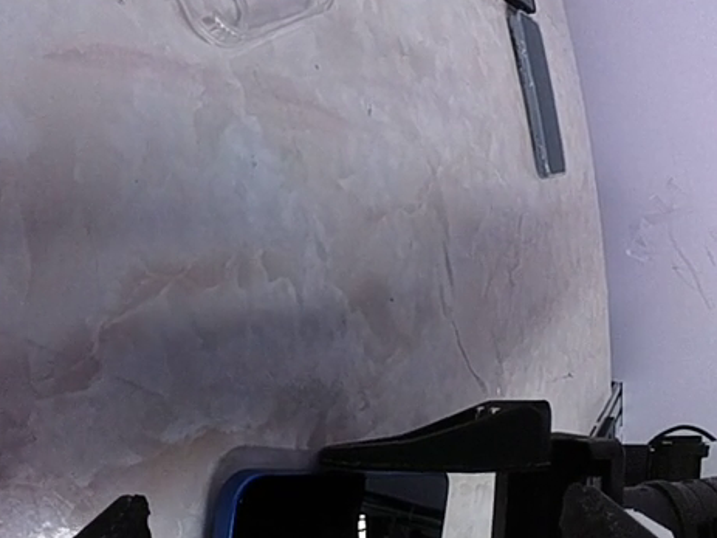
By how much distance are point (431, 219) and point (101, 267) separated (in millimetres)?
181

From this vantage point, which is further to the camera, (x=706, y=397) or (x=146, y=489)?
(x=706, y=397)

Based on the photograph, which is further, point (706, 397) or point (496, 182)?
point (706, 397)

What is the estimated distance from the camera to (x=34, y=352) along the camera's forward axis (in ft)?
0.368

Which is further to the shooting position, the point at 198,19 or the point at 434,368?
the point at 434,368

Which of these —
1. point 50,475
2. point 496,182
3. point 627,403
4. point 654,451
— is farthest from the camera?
point 627,403

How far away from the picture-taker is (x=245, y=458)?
16.4cm

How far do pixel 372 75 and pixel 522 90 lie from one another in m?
0.244

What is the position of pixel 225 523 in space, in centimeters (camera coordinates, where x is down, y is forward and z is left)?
(7.7, 15.0, 4.0)

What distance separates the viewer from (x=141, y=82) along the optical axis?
141 millimetres

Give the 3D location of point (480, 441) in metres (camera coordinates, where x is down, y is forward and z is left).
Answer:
(0.057, 0.172, -0.040)

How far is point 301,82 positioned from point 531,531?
0.630 ft

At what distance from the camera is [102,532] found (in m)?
0.077

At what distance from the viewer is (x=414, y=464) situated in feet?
0.576

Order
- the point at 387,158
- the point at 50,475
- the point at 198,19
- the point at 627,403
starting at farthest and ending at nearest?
the point at 627,403
the point at 387,158
the point at 198,19
the point at 50,475

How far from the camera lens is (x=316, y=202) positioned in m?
0.202

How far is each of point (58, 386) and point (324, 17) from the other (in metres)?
0.176

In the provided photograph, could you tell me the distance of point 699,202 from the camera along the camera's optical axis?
2.194 ft

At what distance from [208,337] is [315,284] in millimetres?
53

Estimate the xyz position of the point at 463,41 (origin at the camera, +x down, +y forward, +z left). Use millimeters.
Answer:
(-151, 340, -71)

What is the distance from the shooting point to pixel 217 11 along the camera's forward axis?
0.165m

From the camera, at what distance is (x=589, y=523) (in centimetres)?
8.3

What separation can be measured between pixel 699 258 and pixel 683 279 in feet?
0.127
